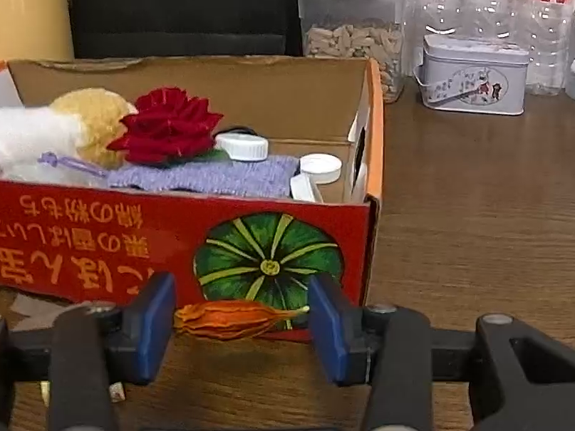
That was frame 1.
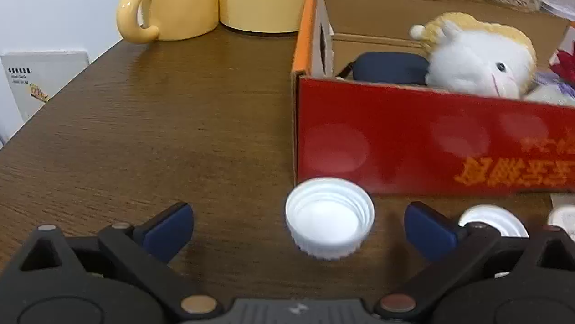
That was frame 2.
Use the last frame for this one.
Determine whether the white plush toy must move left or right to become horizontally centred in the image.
left

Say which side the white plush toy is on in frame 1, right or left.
left

